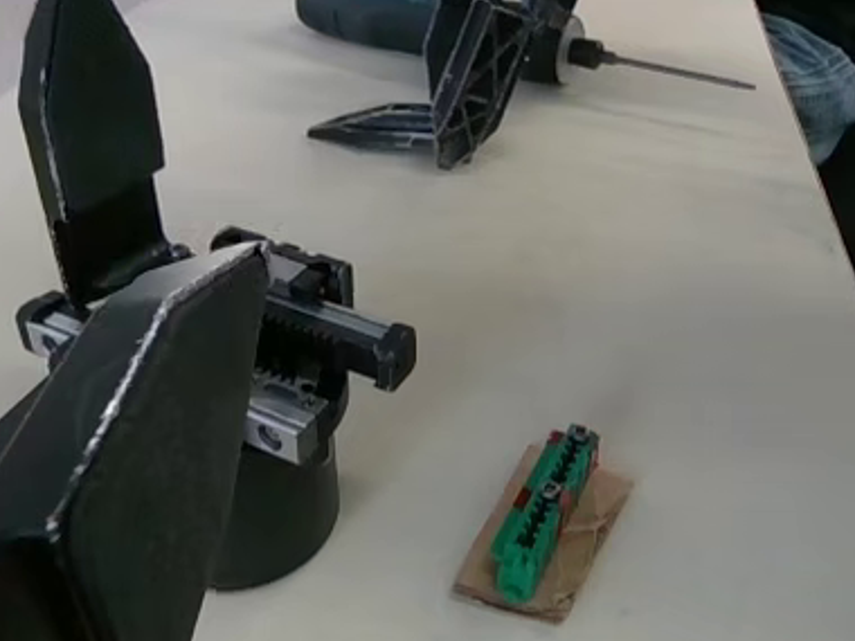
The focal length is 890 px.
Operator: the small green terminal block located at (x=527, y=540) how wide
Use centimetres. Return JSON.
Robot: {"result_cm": 1.4}
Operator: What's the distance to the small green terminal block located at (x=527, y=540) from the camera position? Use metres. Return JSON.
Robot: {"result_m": 0.210}
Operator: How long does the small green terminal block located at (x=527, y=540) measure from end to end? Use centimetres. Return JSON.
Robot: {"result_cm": 4.8}
